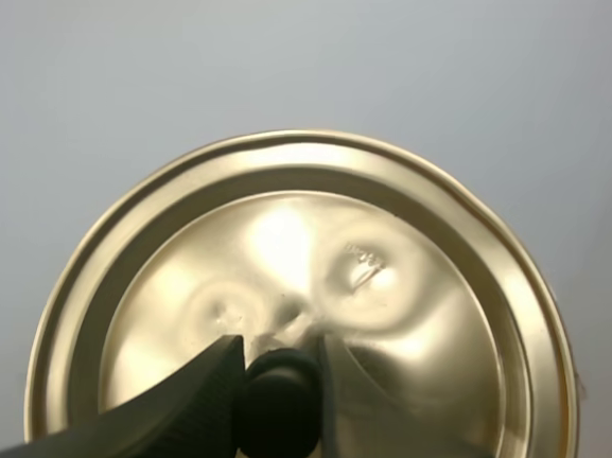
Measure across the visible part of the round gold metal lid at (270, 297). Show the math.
Real size: about 15.8 cm
Opposite edges: (66, 270), (564, 337)
Apparent size = sqrt((564 - 66)^2 + (337 - 270)^2) = 502 px
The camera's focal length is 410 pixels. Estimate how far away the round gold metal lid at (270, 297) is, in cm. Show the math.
Distance from the camera = focal length * real size / apparent size = 410 * 15.8 / 502 = 12.9 cm
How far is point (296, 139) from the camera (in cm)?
13.2
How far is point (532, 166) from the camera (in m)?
0.392
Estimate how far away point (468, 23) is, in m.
0.364
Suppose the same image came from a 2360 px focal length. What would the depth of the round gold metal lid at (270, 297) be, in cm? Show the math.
Distance from the camera = focal length * real size / apparent size = 2360 * 15.8 / 502 = 74.3 cm
